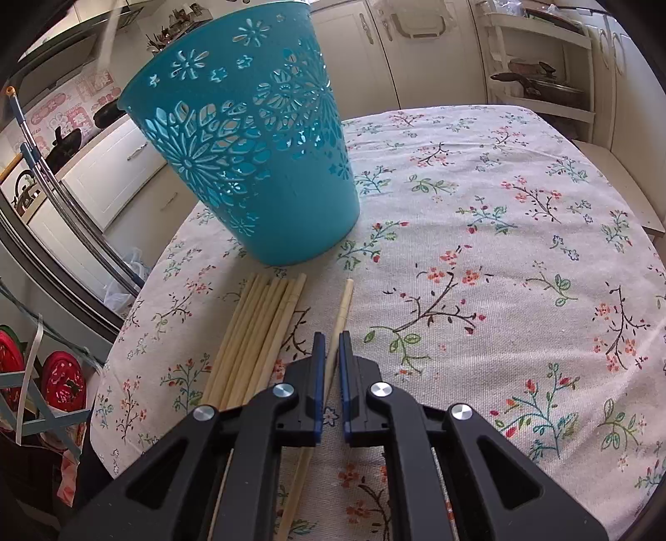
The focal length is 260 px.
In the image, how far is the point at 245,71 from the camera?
0.079 metres

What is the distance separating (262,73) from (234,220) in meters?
0.091

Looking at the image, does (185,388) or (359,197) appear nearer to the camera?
(185,388)

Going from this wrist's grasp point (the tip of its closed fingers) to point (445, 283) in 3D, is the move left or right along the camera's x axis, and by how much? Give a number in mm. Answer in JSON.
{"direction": "right", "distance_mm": 60}

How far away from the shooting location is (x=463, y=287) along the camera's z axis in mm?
124

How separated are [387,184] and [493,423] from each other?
0.188 metres

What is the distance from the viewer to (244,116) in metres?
0.095

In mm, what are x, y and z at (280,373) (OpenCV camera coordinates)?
(-28, 51, 129)

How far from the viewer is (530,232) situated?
12.6 centimetres

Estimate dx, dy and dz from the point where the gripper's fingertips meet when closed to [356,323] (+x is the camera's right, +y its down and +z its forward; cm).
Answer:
(1.1, -1.2, 0.5)

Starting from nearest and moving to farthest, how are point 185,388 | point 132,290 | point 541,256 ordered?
1. point 541,256
2. point 185,388
3. point 132,290

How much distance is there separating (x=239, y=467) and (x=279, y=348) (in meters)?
0.094

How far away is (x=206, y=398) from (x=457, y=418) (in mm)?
136

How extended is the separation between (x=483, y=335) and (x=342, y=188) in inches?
4.75

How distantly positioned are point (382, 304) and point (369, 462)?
81 mm

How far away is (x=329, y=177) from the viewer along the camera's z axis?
0.477 feet

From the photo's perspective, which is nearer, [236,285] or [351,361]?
[351,361]

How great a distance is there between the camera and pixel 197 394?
0.133 meters

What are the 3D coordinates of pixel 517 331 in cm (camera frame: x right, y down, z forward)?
(8.8, 2.5, 9.7)

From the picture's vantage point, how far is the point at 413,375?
10.6 cm

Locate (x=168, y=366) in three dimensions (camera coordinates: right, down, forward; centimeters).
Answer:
(-12.3, 6.5, 15.4)

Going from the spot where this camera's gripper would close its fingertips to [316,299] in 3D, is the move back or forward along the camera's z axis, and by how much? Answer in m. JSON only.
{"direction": "forward", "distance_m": 0.024}

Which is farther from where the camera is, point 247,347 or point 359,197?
point 359,197

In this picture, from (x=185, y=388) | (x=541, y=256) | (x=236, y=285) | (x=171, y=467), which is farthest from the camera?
(x=236, y=285)

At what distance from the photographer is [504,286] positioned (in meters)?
0.114

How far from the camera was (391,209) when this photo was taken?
18.2 centimetres

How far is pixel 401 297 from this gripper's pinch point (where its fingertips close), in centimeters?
4.5
